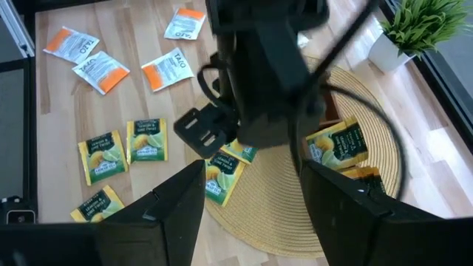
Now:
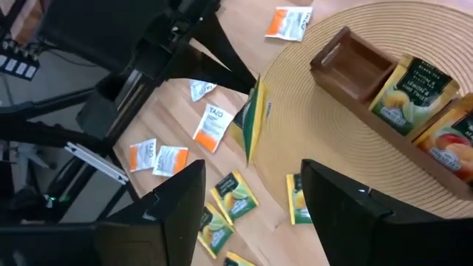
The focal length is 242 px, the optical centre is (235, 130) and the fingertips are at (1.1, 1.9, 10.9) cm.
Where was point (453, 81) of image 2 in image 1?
[366, 152]
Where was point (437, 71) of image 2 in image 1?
[362, 140]
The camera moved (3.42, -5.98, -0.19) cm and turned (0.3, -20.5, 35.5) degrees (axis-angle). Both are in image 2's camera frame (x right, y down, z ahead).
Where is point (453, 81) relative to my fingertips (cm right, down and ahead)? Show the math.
Match in image 1: (366, 152)
Lens distortion: small
Corrected for the turn = (366, 152) rotated by (-0.3, 20.5, -35.5) degrees = (489, 22)
Parallax in y = 22 - 81 = -59 px
Pixels from centre = 22 - 130 = -108 px
Depth = (focal length * move down - pixels from centre * move ahead) / parallax = (242 * (-5.98) - (-108) * (-0.19)) / (-59) = (-1447.16 - 20.52) / (-59) = -1467.68 / (-59) = 24.9 cm
Right of the camera ~ 22.8 cm
Down from the camera ~ -5.1 cm
Offset = (right, down, depth) - fingertips = (22.8, -5.1, 24.9) - (1.1, 1.9, 10.9) = (21.7, -7.0, 14.0) cm
Between the fingers? no
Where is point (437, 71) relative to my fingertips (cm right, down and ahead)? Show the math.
Match in image 1: (362, 140)
Lens distortion: small
Corrected for the turn = (362, 140) rotated by (-0.3, 20.5, -35.5) degrees = (473, 14)
Parallax in y = 14 - 71 = -57 px
Pixels from centre = 14 - 130 = -116 px
Depth = (focal length * move down - pixels from centre * move ahead) / parallax = (242 * (-5.98) - (-116) * (-0.19)) / (-57) = (-1447.16 - 22.04) / (-57) = -1469.2 / (-57) = 25.8 cm
Right of the camera ~ 21.9 cm
Down from the camera ~ -6.4 cm
Offset = (right, down, depth) - fingertips = (21.9, -6.4, 25.8) - (1.1, 1.9, 10.9) = (20.8, -8.3, 14.9) cm
Between the fingers? no
